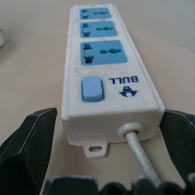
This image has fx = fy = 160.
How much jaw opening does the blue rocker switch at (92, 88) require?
1 cm
